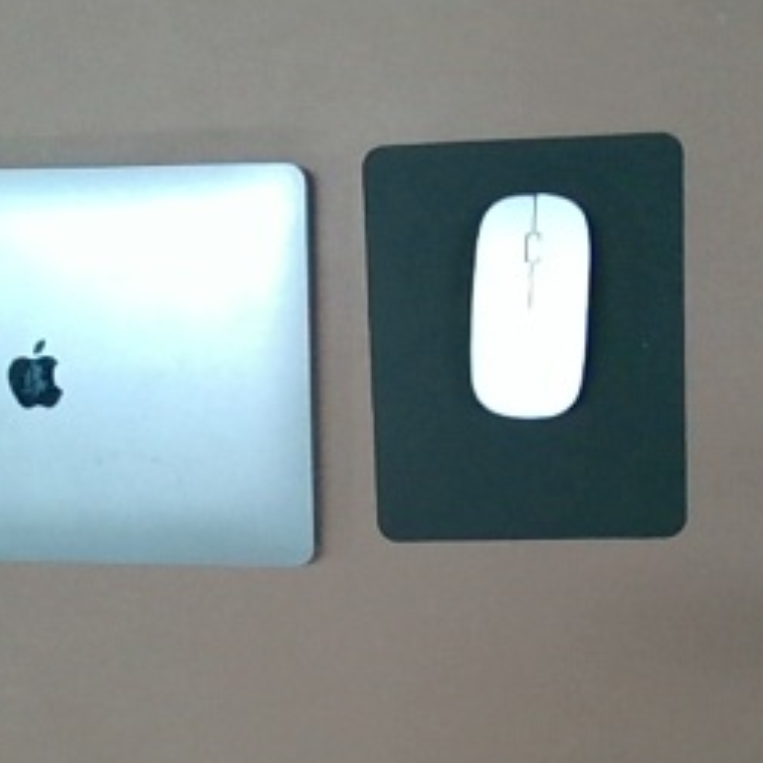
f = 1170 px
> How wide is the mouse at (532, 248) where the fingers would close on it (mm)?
58 millimeters
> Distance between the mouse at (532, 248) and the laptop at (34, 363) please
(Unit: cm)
27.4 centimeters
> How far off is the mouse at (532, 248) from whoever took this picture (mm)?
592 millimeters
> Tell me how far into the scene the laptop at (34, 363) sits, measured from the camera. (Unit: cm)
63.0 centimeters
